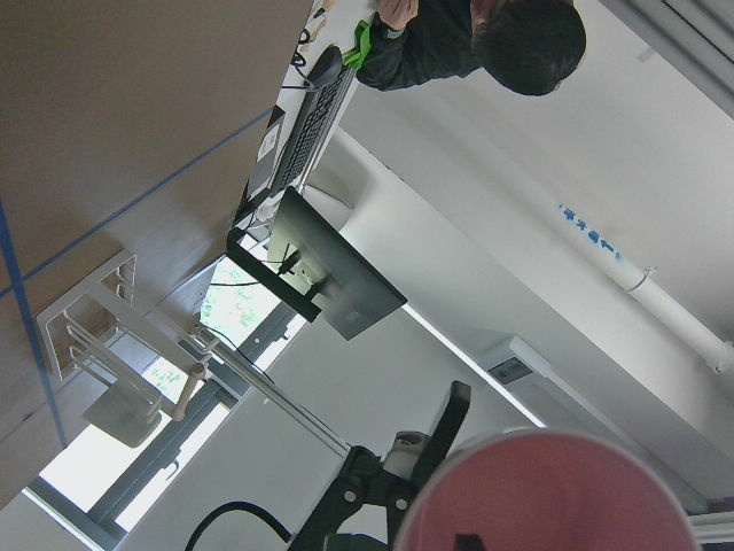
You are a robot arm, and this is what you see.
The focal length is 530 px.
Prompt: Which object lies further away from the lens, the point at x=459, y=39 or the point at x=434, y=194? Return JSON.
Response: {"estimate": "point at x=434, y=194"}

Prompt: Which object lies further away from the lens, the point at x=203, y=94 or the point at x=283, y=209? Return JSON.
Response: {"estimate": "point at x=283, y=209"}

Prompt: How far does the camera sit from the point at x=540, y=229 (feet)? Return JSON.
Response: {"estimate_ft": 8.3}

